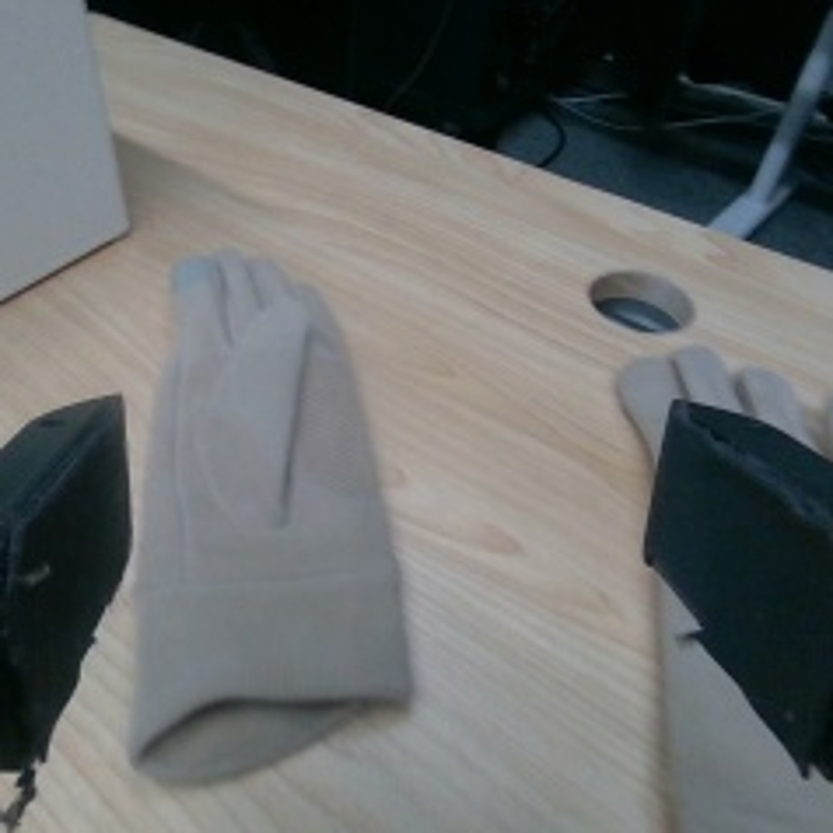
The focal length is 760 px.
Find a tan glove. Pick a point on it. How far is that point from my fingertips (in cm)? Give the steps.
Where the fingertips would meet: pixel (373, 456), depth ≈ 11.2 cm
Tan glove: pixel (271, 649), depth ≈ 23.0 cm
Forward = object depth − fingertip depth = 23.0 − 11.2 = 11.8 cm
Right of the fingertips ≈ -2.2 cm
Down from the fingertips ≈ 6.5 cm
Distance = √(forward² + right² + down²) = √(11.8² + (-2.2)² + 6.5²) = 13.7 cm
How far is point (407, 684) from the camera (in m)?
0.232
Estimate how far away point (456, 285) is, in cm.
37.9
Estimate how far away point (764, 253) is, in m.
0.398
